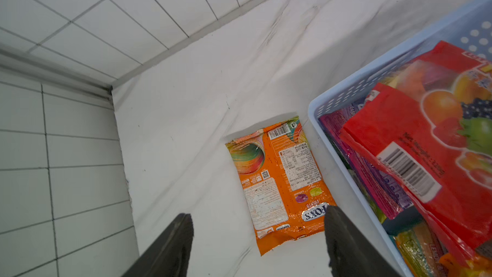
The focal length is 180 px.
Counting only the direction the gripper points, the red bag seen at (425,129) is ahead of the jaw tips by 86 millimeters.
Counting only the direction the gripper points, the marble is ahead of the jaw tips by 287 millimeters.
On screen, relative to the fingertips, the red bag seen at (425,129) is higher.
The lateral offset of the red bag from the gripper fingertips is 168 millimeters right.
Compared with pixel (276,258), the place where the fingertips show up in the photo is higher.
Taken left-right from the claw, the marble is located 12 millimeters right.
